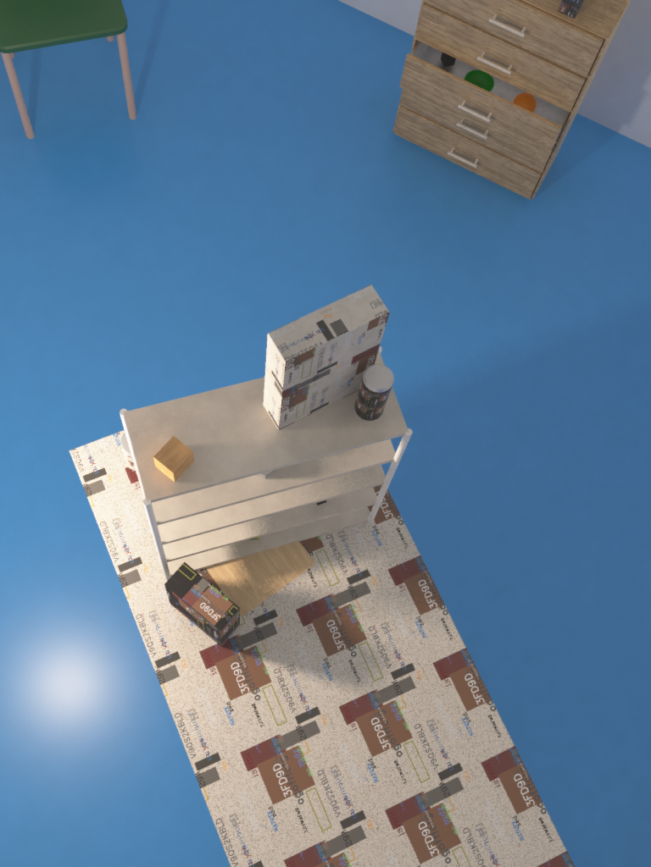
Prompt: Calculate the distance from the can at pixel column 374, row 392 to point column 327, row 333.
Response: 0.18 m.

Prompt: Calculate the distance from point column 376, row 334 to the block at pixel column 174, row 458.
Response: 0.40 m.

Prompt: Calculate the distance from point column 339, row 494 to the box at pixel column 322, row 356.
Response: 0.52 m.

